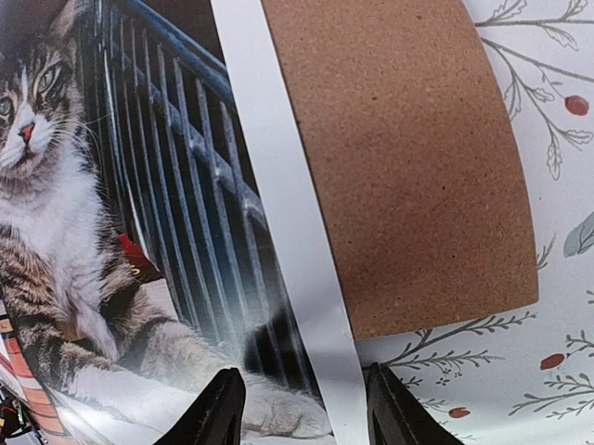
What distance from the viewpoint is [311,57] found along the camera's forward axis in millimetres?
77

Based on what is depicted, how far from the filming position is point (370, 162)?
0.08 m

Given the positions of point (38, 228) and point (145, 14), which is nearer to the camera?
point (145, 14)

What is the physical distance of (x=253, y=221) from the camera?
0.09 meters

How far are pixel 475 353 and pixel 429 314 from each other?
0.02 m

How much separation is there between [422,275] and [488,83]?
5.2 centimetres

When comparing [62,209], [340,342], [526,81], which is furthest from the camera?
[62,209]

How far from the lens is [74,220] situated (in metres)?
0.11

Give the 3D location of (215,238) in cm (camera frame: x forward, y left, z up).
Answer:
(9.3, 2.5, -0.5)

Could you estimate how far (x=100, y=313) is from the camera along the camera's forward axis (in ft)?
0.37

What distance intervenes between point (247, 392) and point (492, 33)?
0.445 ft

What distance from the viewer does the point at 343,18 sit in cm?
7.2

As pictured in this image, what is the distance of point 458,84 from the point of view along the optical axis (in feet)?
0.22

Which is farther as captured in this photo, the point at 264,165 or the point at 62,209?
the point at 62,209

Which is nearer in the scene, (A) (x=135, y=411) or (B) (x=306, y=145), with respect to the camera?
(B) (x=306, y=145)

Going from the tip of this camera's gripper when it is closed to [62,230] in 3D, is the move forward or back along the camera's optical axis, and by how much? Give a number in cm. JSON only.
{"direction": "forward", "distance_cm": 2.1}

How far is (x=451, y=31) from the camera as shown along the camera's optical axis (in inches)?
2.47

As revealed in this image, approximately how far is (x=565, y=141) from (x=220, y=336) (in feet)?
0.39

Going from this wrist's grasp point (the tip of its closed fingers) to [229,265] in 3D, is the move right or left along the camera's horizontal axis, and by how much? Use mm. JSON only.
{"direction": "left", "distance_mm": 22}

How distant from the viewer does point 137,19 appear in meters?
0.09

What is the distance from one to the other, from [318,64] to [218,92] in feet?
0.10

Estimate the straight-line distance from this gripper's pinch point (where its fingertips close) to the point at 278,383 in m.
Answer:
0.009

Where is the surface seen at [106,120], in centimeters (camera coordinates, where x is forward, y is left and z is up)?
(10.0, 7.2, 3.8)

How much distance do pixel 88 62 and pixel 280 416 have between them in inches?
6.24

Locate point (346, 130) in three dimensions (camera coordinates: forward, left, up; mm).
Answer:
(78, -12, 23)

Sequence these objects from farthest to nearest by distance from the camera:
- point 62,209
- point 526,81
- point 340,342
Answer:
point 62,209
point 340,342
point 526,81

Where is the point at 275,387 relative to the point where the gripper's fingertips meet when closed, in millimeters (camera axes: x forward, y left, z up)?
(4, 9, -4)
